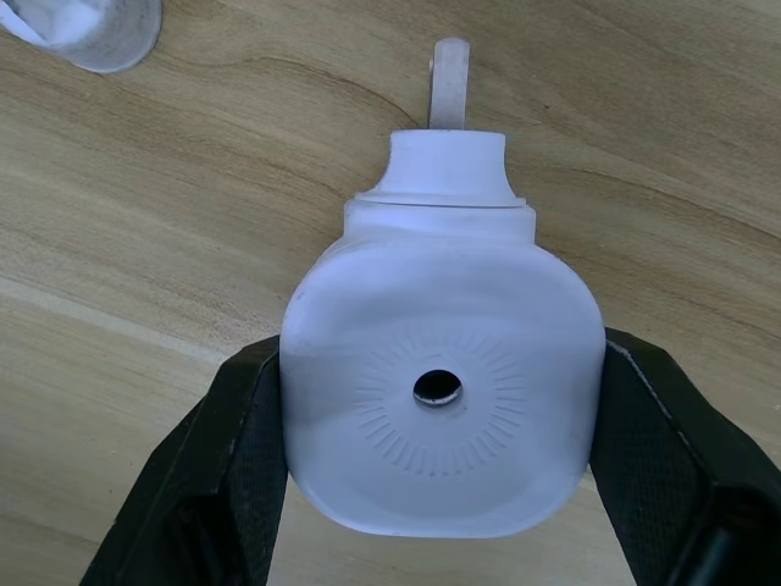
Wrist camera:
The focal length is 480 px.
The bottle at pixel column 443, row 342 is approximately fifty-five millimetres in width.
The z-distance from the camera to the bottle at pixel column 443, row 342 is eighty millimetres.
